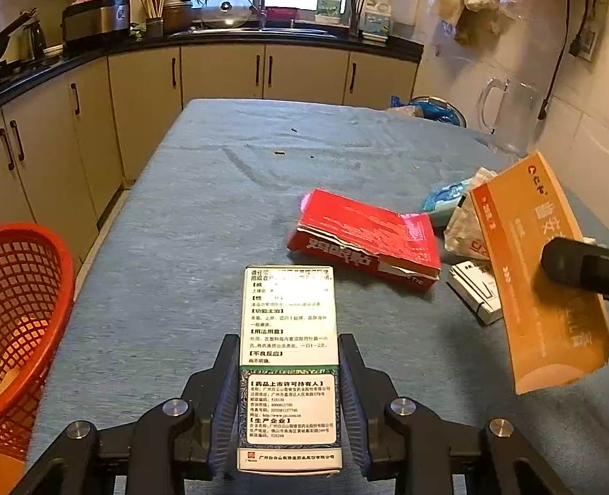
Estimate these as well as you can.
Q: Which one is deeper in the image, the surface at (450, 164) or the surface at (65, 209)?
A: surface at (65, 209)
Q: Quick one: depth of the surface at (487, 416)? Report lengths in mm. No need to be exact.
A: 153
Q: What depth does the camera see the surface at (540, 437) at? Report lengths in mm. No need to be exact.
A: 140
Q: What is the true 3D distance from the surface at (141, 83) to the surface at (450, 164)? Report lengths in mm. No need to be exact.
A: 1375
